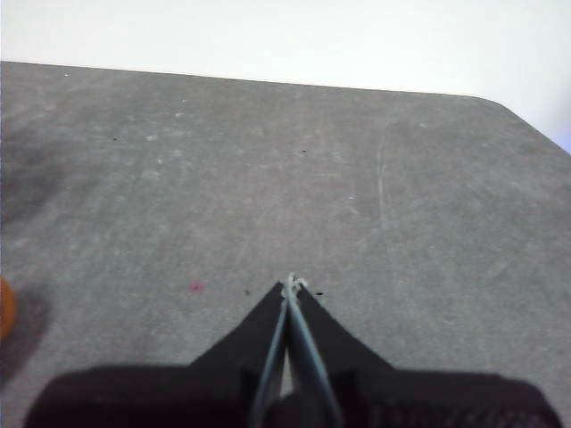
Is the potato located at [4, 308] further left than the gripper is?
yes
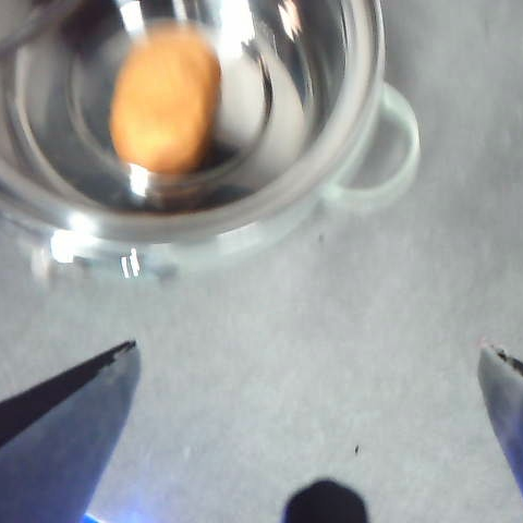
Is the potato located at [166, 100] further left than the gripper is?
yes
